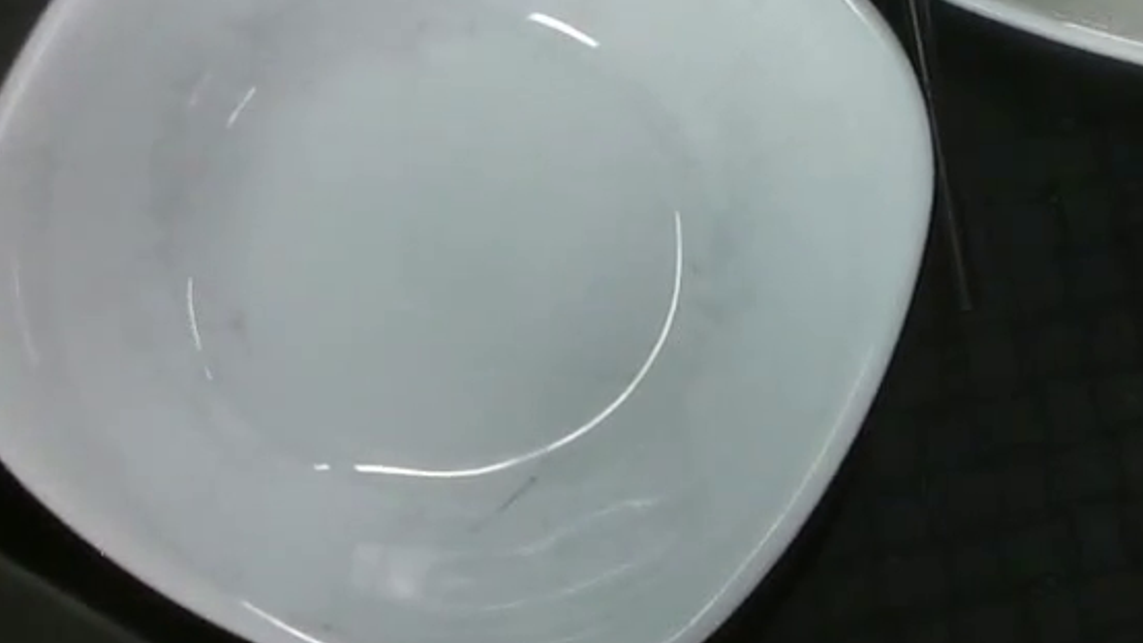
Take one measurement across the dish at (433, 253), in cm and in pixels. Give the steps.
Physical size ≈ 12.9 cm
Opposite edges: (42, 19), (838, 462)
Size in pixels = √((838 - 42)² + (462 - 19)²) = 911 px
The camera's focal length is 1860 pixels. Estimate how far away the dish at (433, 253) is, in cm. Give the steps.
Depth = focal length · physical size / size in pixels = 1860 · 12.9 / 911 = 26.3 cm
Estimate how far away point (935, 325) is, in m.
0.307
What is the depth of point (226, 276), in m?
0.283
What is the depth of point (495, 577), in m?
0.276
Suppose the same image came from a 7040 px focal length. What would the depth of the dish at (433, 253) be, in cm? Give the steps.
Depth = focal length · physical size / size in pixels = 7040 · 12.9 / 911 = 99.7 cm
